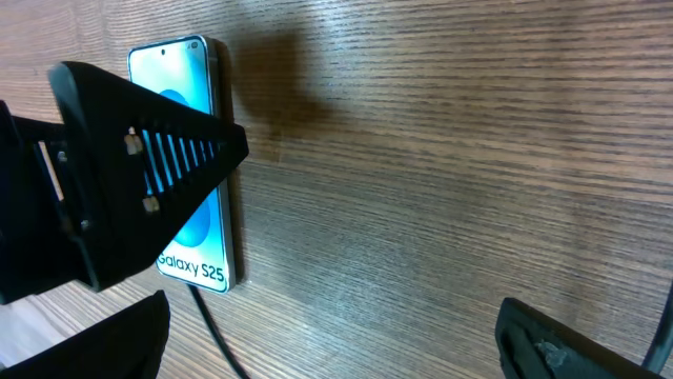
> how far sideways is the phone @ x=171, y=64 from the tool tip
Should be 9cm to the left.
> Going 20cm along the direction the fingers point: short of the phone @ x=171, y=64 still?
no
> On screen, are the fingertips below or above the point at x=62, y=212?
In the shot, the fingertips are below the point at x=62, y=212.
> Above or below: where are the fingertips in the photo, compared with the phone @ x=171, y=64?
In the photo, the fingertips are below the phone @ x=171, y=64.
